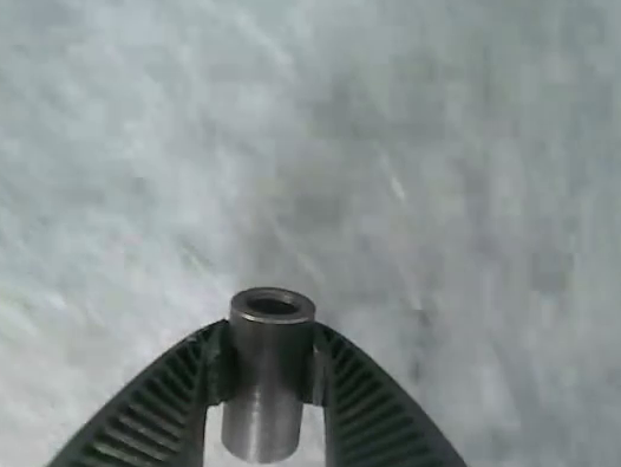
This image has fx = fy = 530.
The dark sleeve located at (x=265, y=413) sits twelve centimetres from the camera.
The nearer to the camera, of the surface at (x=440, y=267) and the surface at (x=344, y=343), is the surface at (x=344, y=343).
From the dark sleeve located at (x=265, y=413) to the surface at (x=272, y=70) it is eight centimetres.
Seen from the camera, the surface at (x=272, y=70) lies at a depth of thirteen centimetres.
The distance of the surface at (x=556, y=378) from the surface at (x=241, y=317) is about nine centimetres.
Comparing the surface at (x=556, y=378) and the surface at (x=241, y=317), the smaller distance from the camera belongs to the surface at (x=241, y=317).
